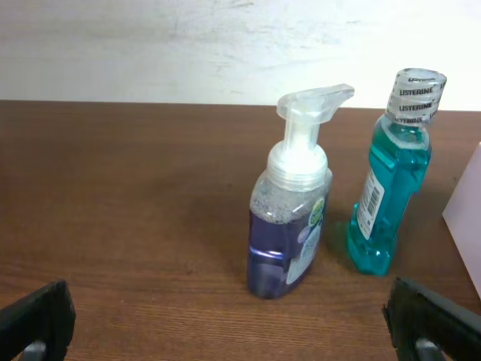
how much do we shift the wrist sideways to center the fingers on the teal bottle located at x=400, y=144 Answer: right: 0.120 m
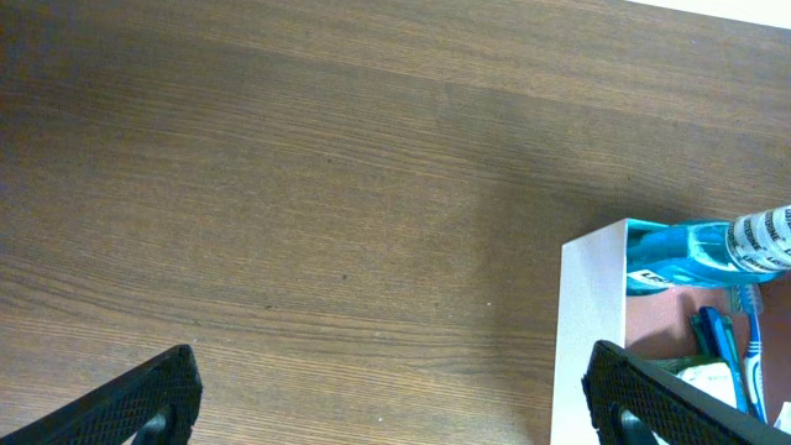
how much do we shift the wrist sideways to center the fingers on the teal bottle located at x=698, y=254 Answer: right: 0.177 m
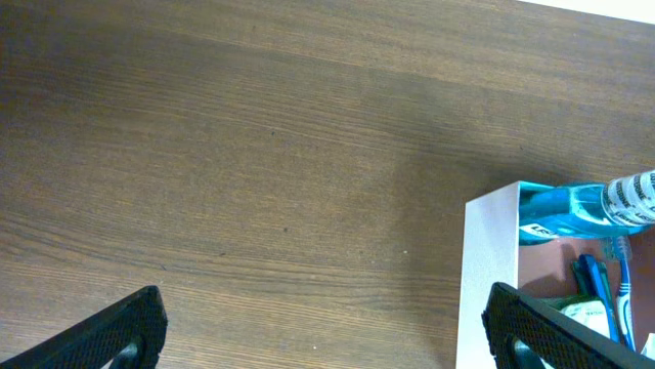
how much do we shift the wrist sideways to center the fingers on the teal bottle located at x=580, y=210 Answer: right: 0.179 m
